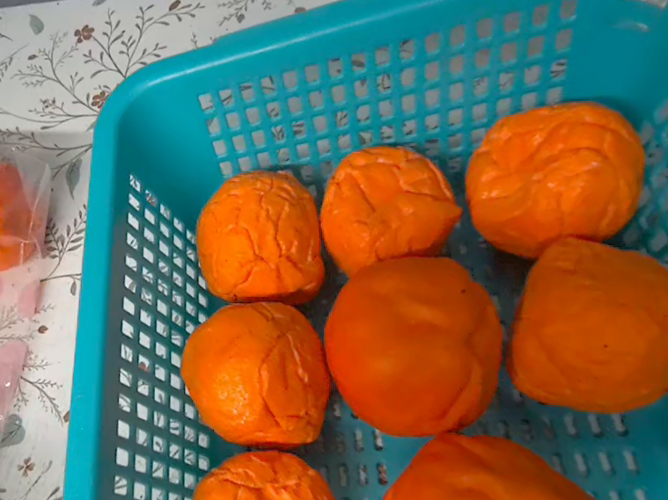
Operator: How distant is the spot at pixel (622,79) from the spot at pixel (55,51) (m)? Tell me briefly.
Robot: Looks like 0.399 meters.
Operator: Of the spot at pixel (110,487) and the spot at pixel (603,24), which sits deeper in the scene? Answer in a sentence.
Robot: I'd go with the spot at pixel (603,24).
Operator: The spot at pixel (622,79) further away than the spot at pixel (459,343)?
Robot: yes
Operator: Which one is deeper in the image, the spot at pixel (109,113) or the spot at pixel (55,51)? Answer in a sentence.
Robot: My answer is the spot at pixel (55,51).
